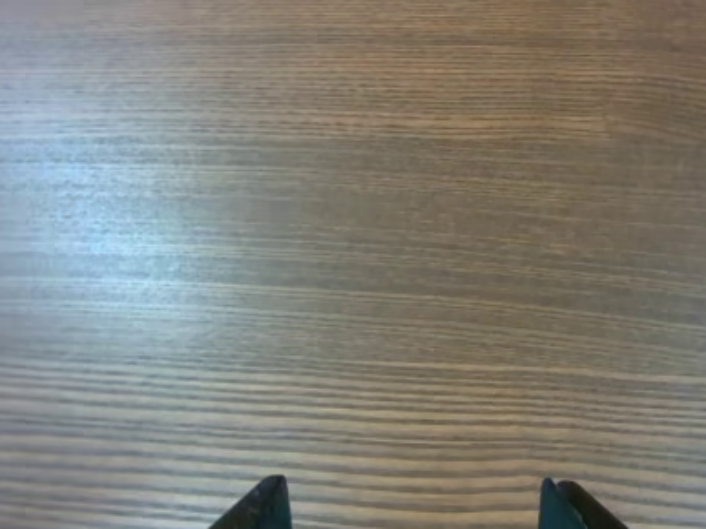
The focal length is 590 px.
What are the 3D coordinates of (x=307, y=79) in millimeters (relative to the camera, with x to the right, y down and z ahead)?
(-23, -100, 332)

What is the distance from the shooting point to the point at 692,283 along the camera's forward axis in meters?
0.28

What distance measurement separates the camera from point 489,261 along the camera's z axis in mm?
302

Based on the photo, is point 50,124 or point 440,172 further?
point 50,124

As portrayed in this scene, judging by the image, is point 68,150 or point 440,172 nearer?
point 440,172

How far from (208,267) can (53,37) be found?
0.535 feet

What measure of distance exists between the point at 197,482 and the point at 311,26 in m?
0.25

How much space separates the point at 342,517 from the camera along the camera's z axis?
0.998ft

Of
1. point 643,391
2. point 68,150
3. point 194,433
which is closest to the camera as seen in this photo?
point 643,391

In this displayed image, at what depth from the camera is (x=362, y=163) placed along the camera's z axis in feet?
1.05

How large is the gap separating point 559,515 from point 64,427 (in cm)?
32.4

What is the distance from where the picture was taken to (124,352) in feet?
1.11

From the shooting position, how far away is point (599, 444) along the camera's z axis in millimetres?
281

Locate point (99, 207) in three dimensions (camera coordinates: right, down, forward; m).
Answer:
(-0.138, -0.031, 0.349)

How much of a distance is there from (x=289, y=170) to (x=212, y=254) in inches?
2.42

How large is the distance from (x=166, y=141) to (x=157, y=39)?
59 millimetres

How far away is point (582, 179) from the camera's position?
296 millimetres

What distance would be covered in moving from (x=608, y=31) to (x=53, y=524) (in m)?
0.40

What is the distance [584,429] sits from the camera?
284 millimetres

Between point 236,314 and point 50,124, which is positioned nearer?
point 236,314

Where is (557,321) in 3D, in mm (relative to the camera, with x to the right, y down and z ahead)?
(105, 29, 292)

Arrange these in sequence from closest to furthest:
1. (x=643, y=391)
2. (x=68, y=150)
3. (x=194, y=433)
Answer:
(x=643, y=391), (x=194, y=433), (x=68, y=150)

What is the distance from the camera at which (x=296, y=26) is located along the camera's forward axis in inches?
13.22
